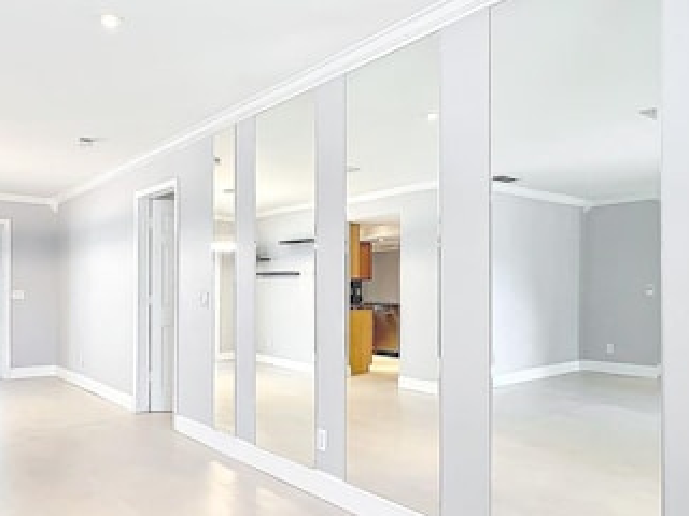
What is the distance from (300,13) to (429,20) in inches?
24.4

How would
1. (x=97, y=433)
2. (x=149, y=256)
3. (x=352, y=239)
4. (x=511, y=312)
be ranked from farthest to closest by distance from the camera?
(x=149, y=256), (x=97, y=433), (x=352, y=239), (x=511, y=312)

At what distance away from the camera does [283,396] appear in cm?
392

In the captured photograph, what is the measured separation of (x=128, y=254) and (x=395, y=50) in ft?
13.0

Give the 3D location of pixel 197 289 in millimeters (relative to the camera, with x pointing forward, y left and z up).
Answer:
(4886, 1256, -267)

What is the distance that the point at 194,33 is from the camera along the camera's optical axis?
3.11 meters

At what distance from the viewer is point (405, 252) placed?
324cm

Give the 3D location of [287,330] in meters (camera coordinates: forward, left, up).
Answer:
(3.93, 0.40, -0.48)

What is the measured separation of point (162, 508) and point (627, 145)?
2.94 meters

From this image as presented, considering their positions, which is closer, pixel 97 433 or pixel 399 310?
pixel 399 310

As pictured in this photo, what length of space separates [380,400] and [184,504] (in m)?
1.30

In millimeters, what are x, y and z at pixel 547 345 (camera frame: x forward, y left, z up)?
(2860, -907, -408)

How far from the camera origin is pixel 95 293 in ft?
22.7

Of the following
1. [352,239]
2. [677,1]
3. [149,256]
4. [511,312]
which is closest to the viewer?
[677,1]

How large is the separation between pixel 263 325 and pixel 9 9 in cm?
237

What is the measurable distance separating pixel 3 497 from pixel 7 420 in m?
2.28

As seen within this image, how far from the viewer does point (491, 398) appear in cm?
275

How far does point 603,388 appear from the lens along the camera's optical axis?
2.65 m

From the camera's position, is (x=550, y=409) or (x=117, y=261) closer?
(x=550, y=409)

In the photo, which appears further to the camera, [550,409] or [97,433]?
[97,433]

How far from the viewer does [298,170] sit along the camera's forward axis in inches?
153

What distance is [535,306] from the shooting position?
2.86 m

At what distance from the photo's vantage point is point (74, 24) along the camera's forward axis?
2.93 meters
